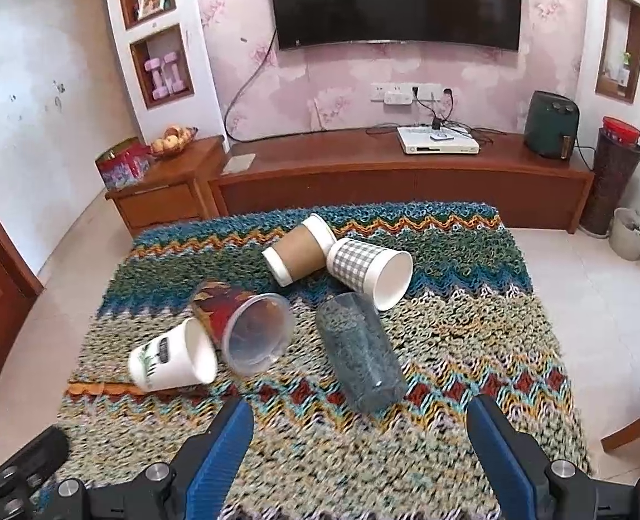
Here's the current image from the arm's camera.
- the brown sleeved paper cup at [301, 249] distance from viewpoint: 41.7 centimeters
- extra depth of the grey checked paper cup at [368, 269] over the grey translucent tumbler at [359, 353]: 6.8 centimeters
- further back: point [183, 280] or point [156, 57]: Point [156, 57]
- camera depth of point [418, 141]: 134.5 centimeters
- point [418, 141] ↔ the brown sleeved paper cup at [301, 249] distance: 113.2 centimeters
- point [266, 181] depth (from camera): 140.2 centimeters
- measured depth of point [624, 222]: 123.1 centimeters
